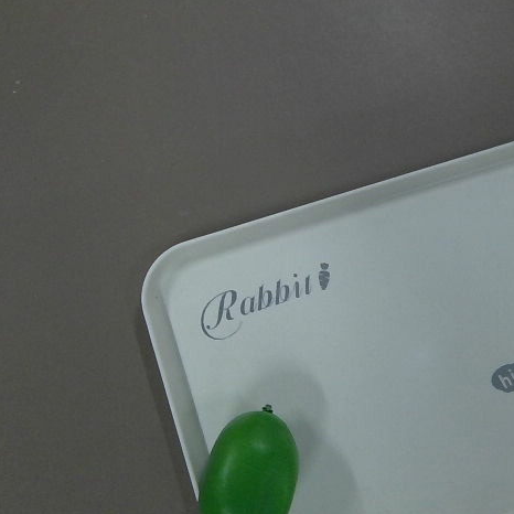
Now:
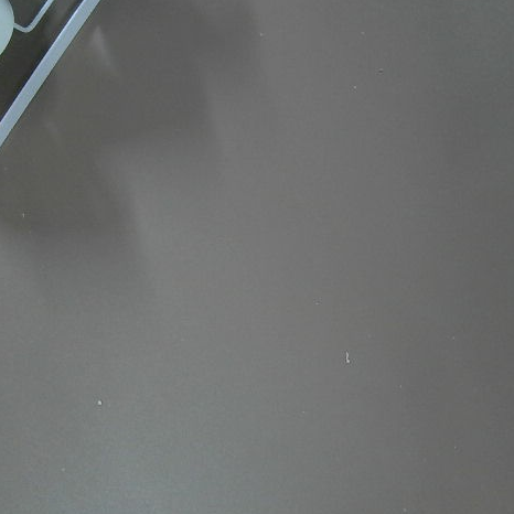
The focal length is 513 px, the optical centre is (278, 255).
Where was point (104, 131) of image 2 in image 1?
out of view
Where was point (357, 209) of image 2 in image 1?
out of view
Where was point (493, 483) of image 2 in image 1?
out of view
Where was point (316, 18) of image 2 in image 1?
out of view
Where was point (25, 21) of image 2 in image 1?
out of view
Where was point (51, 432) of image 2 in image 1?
out of view
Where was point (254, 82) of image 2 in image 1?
out of view
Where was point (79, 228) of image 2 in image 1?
out of view
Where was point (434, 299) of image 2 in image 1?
out of view
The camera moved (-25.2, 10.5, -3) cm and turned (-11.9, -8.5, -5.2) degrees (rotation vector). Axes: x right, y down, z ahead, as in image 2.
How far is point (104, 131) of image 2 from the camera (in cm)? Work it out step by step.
Match in image 1: out of view, so can't triangulate
Depth ≈ 38.3 cm
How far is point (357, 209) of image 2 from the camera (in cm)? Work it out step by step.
Match in image 1: out of view, so can't triangulate
Depth ≈ 36.7 cm
